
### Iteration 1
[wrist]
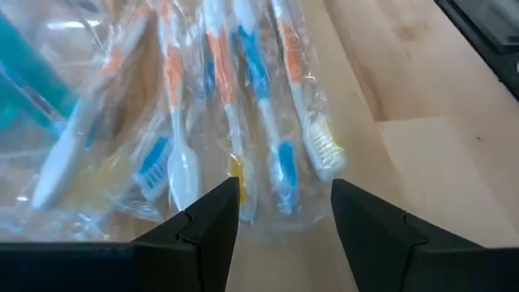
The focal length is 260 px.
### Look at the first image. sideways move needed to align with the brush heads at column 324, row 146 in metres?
Right: 0.024m.


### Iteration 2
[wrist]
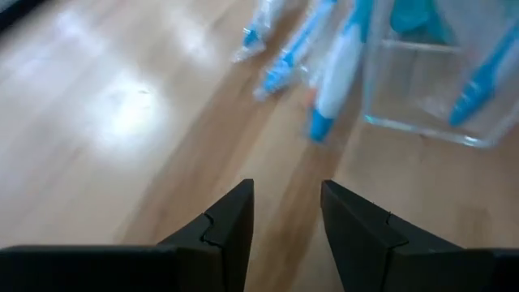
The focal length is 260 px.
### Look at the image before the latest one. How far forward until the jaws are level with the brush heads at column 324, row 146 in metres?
0.038m.


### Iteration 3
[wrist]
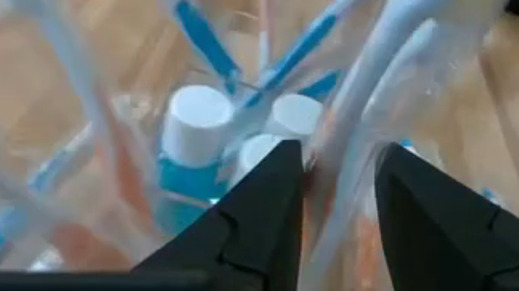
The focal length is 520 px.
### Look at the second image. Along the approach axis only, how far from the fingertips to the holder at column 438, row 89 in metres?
0.037m.

